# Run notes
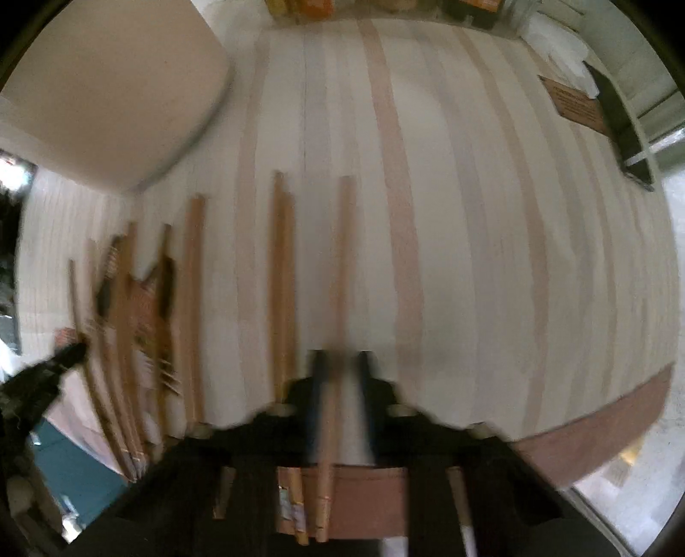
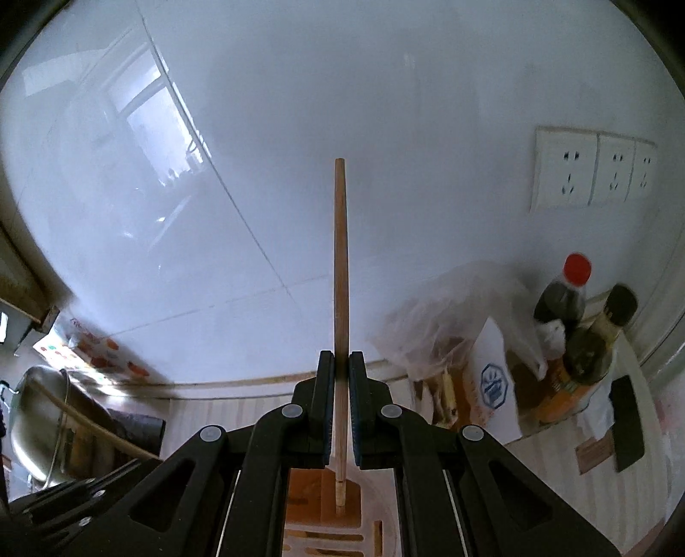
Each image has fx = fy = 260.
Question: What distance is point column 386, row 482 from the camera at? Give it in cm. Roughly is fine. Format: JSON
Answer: {"value_cm": 28}

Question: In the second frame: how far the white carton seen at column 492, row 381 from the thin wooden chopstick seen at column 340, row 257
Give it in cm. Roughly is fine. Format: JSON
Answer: {"value_cm": 18}

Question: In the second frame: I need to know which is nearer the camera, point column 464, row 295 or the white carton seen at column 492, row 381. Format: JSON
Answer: {"value": "white carton seen at column 492, row 381"}

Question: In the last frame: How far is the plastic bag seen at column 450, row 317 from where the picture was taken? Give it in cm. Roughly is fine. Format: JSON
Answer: {"value_cm": 26}

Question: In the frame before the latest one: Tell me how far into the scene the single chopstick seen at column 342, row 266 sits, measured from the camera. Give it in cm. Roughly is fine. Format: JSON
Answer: {"value_cm": 12}

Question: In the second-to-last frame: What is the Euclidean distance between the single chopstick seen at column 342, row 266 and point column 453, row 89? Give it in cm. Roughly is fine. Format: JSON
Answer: {"value_cm": 13}

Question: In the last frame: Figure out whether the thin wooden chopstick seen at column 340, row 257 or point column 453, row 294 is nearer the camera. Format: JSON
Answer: {"value": "thin wooden chopstick seen at column 340, row 257"}

